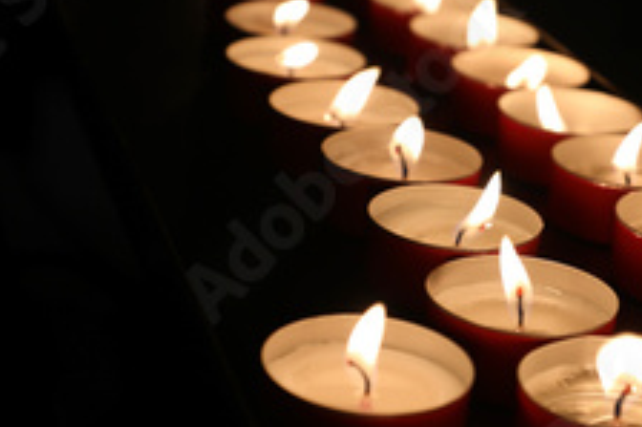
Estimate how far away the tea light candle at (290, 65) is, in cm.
80.0
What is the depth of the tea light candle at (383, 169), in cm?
73.0
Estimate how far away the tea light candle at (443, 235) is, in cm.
69.8
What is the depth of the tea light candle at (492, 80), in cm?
80.1
